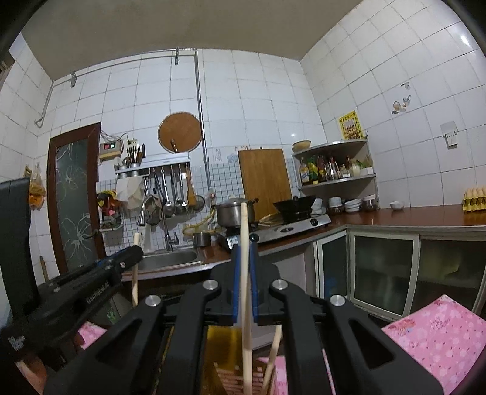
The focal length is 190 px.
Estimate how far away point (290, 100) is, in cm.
177.7
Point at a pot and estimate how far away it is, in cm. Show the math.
Location: (228, 211)
Endpoints: (234, 197), (235, 227)
Span in pixels = √((235 − 234)² + (227 − 197)²) = 30 px
Actual span ≈ 17.8 cm
Depth = focal length × actual span / span in pixels = 190 × 17.8 / 30 = 112.7 cm
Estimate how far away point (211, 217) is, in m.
1.410
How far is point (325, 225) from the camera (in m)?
1.173
